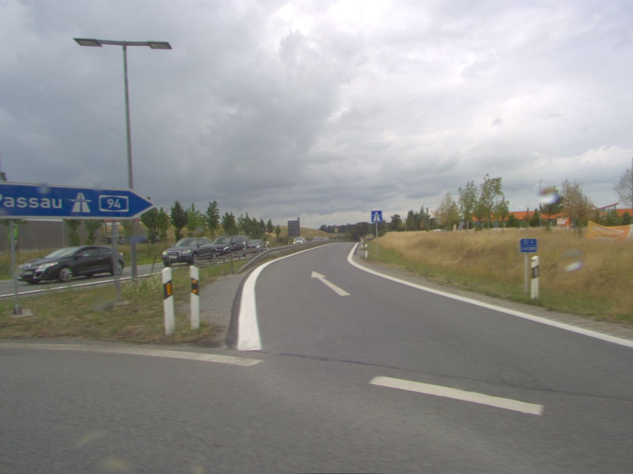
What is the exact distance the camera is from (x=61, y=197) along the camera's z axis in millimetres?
9274

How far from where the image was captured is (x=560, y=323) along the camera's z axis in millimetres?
6382

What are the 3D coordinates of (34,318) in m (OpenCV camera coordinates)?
(-5.79, 1.63, 8.31)

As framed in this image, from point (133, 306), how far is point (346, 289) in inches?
211

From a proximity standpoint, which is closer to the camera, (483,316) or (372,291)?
(483,316)

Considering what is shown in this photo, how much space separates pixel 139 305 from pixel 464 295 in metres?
8.00

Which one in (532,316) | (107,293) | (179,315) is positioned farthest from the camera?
(107,293)

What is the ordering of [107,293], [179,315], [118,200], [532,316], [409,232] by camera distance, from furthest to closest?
1. [409,232]
2. [107,293]
3. [118,200]
4. [179,315]
5. [532,316]

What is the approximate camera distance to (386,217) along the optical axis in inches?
1125

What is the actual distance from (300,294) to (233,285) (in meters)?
3.17

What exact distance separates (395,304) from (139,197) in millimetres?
6991

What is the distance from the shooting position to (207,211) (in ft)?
210

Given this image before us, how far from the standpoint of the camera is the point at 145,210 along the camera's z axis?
1041 cm

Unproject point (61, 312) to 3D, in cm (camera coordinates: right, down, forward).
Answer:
(-558, 159, 880)

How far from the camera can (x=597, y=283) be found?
11182mm

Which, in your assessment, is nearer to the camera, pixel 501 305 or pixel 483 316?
pixel 483 316

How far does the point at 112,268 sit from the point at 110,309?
1025 centimetres

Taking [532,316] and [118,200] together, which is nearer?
[532,316]

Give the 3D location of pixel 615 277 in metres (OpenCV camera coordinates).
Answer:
(9.08, 1.17, 11.29)

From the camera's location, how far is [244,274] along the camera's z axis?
15670mm

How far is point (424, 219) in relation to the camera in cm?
7481

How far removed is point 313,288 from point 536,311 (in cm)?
583

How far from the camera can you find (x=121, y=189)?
10050 millimetres
